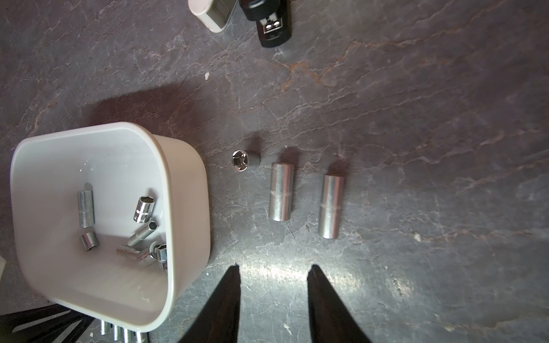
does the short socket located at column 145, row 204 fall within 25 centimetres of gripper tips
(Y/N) Y
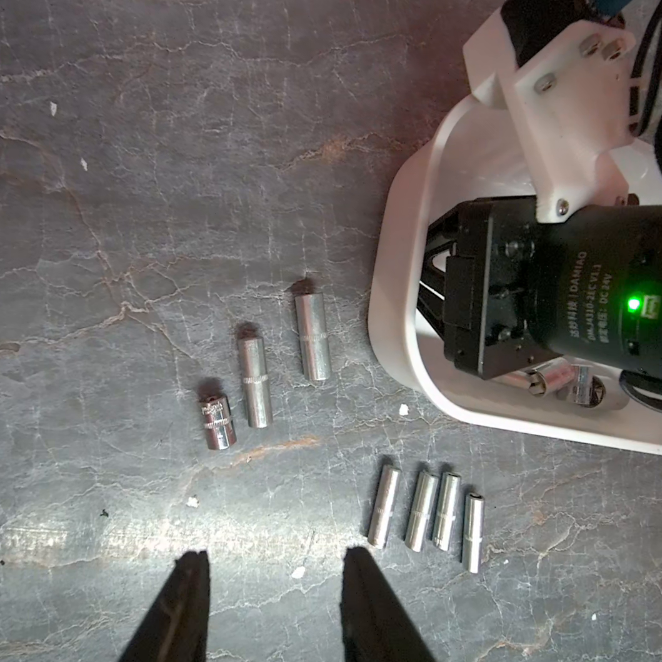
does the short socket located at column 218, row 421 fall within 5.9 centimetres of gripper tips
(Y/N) N
